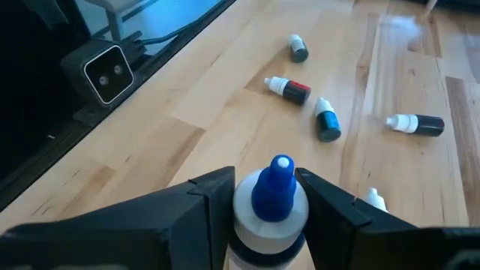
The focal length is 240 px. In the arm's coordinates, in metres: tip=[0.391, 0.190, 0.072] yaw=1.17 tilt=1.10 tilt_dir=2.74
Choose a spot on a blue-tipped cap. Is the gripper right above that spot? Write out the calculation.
Blue-tipped cap: pixel (274, 190)
Spot straight below the gripper: (258, 240)
Error right in the picture ≈ -0.001 m
Error up in the picture ≈ -0.021 m (measured parallel to the ground, though from here the point appears above the landing spot)
Picture right, in the arm's axes = (cos(yaw), sin(yaw)) = (cos(1.17), sin(1.17)) = (0.390, 0.921)
Picture up, in the arm's axes = (-sin(yaw), cos(yaw)) = (-0.921, 0.390)
Move = error right · picture right + error up · picture up = -0.001 · (0.390, 0.921) + (-0.021) · (-0.921, 0.390) = (0.019, -0.009) m
Target = tip + move = (0.391, 0.190) + (0.019, -0.009) = (0.410, 0.181) m
Distance to move = √(0.019² + (-0.009)²) = 0.021 m
Lined up (within 0.02 m)? 0.021 ≥ 0.02, so no
